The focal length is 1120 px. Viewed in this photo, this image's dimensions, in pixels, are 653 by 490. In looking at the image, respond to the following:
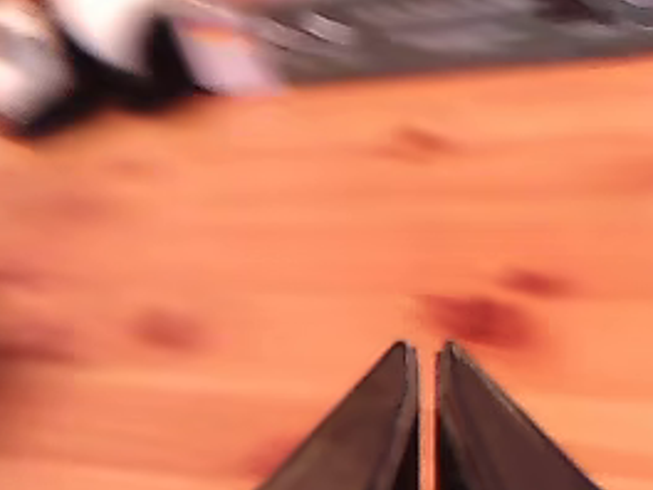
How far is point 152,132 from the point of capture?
0.61m

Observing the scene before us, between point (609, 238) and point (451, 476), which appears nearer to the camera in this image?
point (451, 476)

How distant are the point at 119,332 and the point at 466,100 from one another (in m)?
0.20

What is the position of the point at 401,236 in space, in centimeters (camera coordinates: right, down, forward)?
(3.1, -0.4, 46.5)

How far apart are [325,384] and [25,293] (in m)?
0.18

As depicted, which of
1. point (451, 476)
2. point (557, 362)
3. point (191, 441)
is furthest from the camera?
point (191, 441)

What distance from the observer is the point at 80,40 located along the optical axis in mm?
645

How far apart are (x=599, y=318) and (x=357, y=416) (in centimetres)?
29.4

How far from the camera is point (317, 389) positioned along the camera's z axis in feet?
1.33

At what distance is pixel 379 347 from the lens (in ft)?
1.36

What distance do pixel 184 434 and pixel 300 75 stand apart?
0.24 m

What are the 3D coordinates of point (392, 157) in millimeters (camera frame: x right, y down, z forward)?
(30, -41, 516)

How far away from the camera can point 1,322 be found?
1.653 feet

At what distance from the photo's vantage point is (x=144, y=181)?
569 millimetres

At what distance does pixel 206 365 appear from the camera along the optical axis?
43.6 cm

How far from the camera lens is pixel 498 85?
1.774 ft

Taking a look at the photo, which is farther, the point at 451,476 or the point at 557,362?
the point at 557,362

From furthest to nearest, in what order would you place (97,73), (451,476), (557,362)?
(97,73)
(557,362)
(451,476)

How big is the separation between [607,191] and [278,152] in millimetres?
175

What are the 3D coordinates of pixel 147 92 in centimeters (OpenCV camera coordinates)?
(-10.0, -8.5, 62.7)

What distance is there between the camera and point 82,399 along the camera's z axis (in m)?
0.44

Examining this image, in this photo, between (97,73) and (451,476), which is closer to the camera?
(451,476)

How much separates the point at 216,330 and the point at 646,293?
168mm
